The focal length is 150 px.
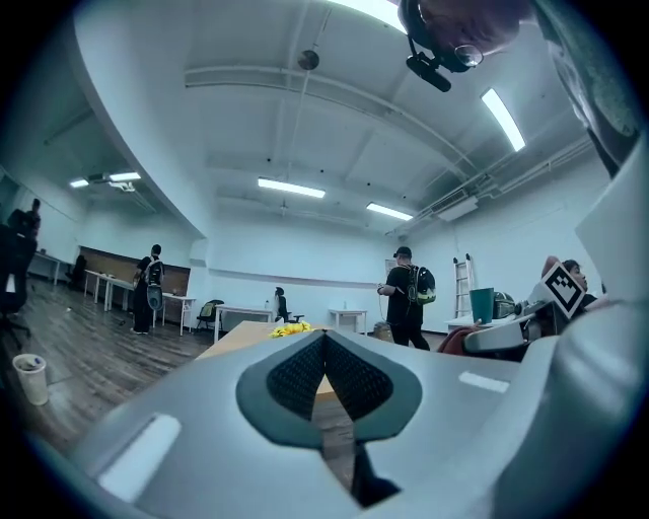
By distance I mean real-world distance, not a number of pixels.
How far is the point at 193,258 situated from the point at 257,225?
168.4 cm

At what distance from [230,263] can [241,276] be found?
0.40m

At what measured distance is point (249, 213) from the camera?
3580 mm

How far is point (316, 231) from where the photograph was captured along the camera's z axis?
4.04 m

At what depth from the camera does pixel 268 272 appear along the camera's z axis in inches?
136.24

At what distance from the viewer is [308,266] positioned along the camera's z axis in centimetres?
378.8

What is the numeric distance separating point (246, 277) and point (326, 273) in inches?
76.29

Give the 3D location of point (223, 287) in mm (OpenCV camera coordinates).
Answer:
(-2340, 715, 3125)

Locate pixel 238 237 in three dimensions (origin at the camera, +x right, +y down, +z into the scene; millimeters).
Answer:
(-2071, -454, 3385)

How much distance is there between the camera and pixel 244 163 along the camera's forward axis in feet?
8.11

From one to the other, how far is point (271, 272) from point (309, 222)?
1.64 m

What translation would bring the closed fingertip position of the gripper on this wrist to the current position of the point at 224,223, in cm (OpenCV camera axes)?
(-247.2, -86.7, 321.8)

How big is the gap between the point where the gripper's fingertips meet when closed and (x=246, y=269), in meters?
3.69

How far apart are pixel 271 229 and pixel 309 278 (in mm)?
1554

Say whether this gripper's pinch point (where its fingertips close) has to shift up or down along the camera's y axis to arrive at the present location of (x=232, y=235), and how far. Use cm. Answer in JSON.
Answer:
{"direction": "up", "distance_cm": 55.7}

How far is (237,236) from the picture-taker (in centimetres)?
338.2

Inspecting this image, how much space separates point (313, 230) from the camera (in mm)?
4017

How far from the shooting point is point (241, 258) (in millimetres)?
3320

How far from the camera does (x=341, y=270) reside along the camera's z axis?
4.03m

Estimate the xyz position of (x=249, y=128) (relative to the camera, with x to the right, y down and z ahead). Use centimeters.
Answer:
(-121.3, -208.3, 189.5)

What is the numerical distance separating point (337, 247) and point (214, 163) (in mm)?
3422
